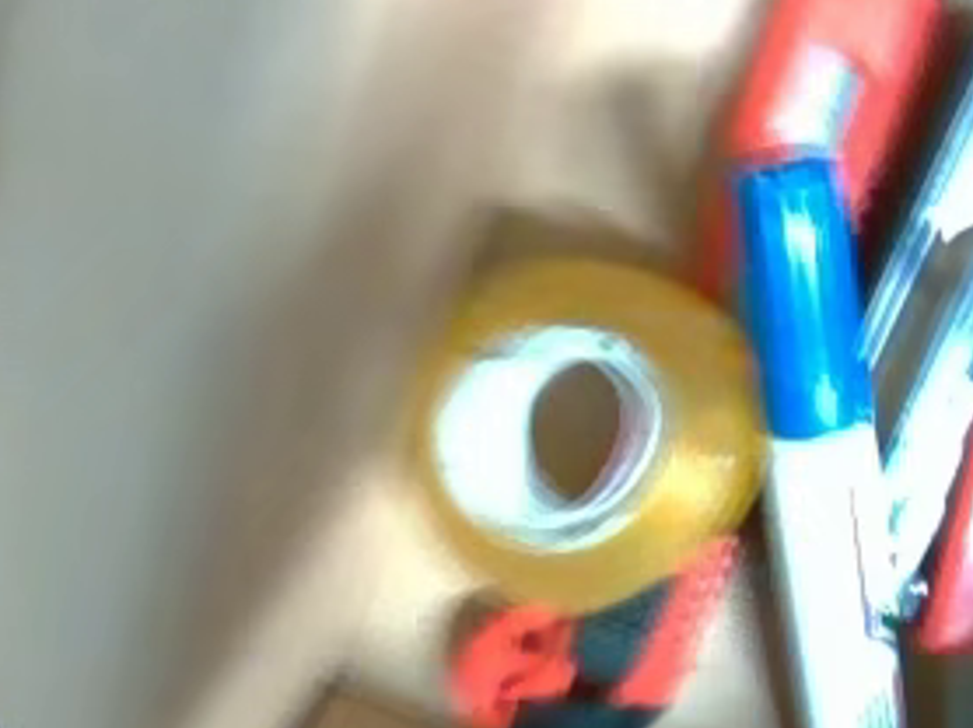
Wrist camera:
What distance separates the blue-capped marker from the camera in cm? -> 17.8
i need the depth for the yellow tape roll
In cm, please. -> 17.7
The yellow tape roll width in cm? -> 5.6
